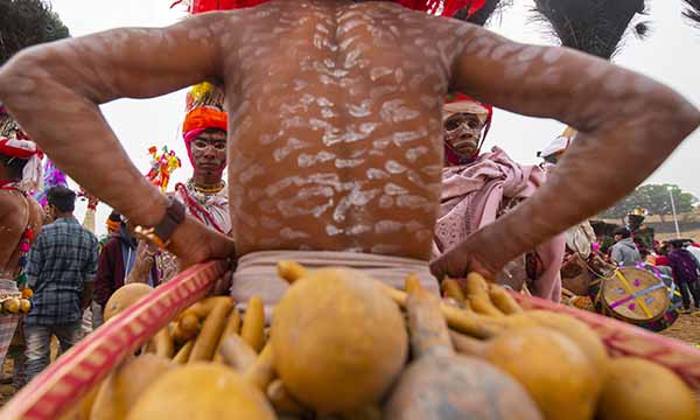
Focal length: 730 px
Measured across, the man in plaid shirt comes to 41 centimetres.
Measured across, the person in pink robe comes to 47 centimetres.
